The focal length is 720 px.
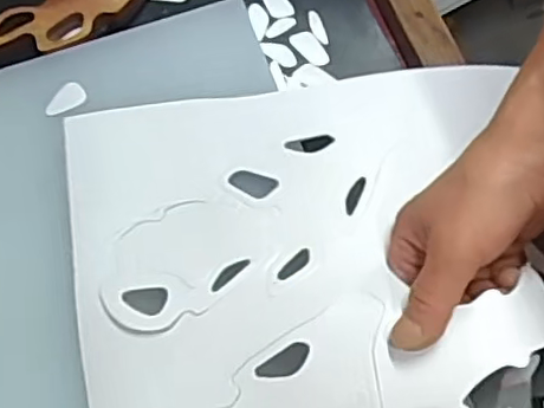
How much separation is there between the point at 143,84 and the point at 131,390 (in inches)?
8.76

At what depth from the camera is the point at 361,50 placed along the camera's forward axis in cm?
56.4

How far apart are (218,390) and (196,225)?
112mm

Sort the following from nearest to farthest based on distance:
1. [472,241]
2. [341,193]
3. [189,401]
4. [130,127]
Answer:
[472,241]
[189,401]
[341,193]
[130,127]

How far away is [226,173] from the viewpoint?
0.498 metres

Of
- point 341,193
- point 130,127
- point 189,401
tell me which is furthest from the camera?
point 130,127

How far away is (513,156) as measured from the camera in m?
0.371

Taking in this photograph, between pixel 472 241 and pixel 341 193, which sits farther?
pixel 341 193

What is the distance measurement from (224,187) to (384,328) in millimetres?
150

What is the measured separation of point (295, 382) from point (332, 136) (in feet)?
0.562

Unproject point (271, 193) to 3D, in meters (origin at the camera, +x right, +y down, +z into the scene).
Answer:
(0.000, -0.007, 0.480)

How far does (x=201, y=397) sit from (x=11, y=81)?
0.908ft

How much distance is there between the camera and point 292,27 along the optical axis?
1.889ft

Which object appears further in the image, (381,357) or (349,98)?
(349,98)

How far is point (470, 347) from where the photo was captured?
1.306 feet

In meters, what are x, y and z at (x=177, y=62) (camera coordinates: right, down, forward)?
(-0.070, -0.106, 0.539)

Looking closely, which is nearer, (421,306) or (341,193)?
(421,306)

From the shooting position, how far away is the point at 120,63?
1.772 feet

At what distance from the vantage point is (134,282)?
1.521ft

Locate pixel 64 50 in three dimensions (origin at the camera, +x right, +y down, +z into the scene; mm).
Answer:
(-156, -116, 545)

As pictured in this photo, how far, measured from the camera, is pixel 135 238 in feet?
1.589

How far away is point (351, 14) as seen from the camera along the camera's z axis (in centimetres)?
57.6

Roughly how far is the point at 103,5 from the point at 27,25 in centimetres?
6.0
